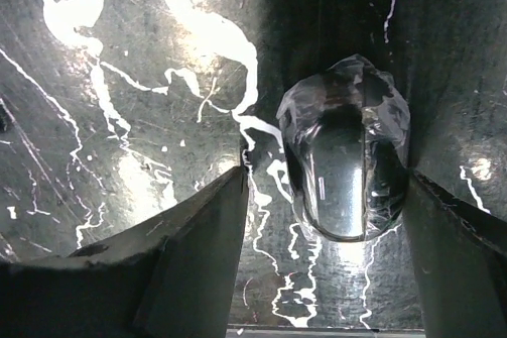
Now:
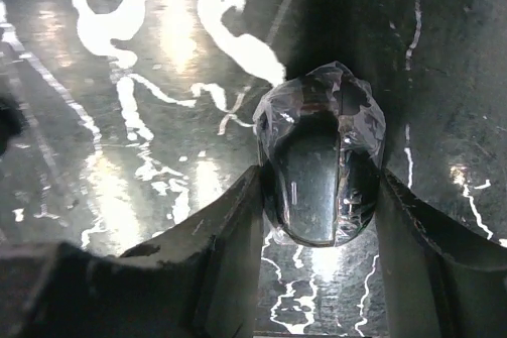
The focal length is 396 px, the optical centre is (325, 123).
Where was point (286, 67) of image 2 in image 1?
[256, 46]
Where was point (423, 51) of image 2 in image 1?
[401, 22]
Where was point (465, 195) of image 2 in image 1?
[462, 177]
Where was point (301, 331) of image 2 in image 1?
[305, 324]
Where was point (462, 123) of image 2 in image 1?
[451, 99]
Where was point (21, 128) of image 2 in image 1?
[3, 124]
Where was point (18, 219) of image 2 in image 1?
[13, 216]
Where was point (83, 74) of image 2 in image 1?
[54, 64]
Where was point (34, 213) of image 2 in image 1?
[27, 210]
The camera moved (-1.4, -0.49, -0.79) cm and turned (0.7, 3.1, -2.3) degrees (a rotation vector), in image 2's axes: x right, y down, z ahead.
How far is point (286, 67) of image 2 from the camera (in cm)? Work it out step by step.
Match in image 1: (256, 46)
Lens distortion: small
Without the rotation = (256, 46) rotated by (-0.7, -3.1, 2.3) degrees = (237, 47)
Parallax in x = 237 − 286 = -49 px
Pixels from centre = 237 − 325 = -88 px
Depth = (focal length × move right − pixels from centre × move ahead) / parallax = (396 × (-1.4) − (-88) × (-0.79)) / (-49) = (-554.4 − 69.52) / (-49) = -623.92 / (-49) = 12.7 cm
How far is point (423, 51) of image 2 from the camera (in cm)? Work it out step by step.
Match in image 1: (401, 22)
Lens distortion: small
Without the rotation = (401, 22) rotated by (-0.7, -3.1, 2.3) degrees = (383, 31)
Parallax in x = 383 − 423 = -40 px
Pixels from centre = 383 − 325 = 58 px
Depth = (focal length × move right − pixels from centre × move ahead) / parallax = (396 × (-1.4) − 58 × (-0.79)) / (-40) = (-554.4 − (-45.82)) / (-40) = -508.58 / (-40) = 12.7 cm
